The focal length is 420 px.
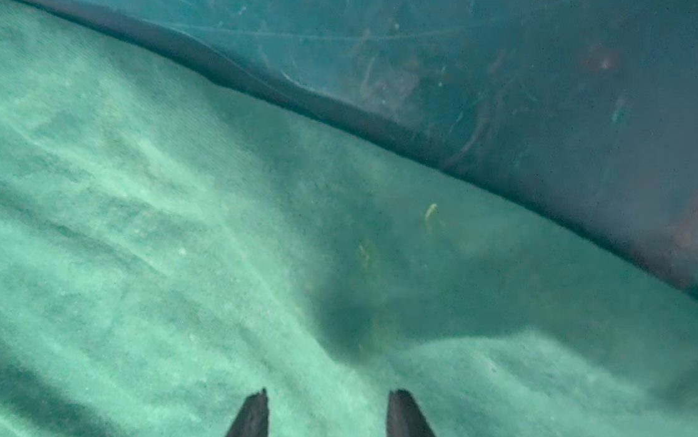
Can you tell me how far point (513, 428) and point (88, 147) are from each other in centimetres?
14.9

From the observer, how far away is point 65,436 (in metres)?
0.16

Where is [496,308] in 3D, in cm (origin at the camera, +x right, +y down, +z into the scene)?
(4.0, 2.2, 12.1)

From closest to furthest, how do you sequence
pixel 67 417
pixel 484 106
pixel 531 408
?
pixel 484 106 < pixel 531 408 < pixel 67 417

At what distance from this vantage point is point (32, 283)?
0.14 m

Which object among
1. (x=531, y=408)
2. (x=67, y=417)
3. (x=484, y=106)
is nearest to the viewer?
(x=484, y=106)

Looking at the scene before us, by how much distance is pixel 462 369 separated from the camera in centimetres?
12.8

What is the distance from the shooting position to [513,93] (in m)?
0.10

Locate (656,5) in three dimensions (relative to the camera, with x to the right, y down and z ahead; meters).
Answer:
(0.068, -0.044, 0.095)

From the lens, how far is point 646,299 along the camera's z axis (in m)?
0.11

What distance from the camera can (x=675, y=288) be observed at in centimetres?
11.1

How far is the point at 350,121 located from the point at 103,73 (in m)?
0.07

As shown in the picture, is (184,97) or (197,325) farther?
(197,325)

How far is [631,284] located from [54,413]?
198 millimetres

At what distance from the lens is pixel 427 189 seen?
11.5 centimetres

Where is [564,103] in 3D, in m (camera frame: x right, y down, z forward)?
(0.051, -0.026, 0.104)

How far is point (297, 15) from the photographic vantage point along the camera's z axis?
108mm

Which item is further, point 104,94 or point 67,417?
point 67,417

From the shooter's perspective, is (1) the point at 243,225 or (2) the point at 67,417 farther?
(2) the point at 67,417

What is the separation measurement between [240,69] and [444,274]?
7.8 centimetres

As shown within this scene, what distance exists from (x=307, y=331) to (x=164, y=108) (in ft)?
0.25

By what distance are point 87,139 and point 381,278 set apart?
0.10m

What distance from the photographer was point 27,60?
12.0 centimetres
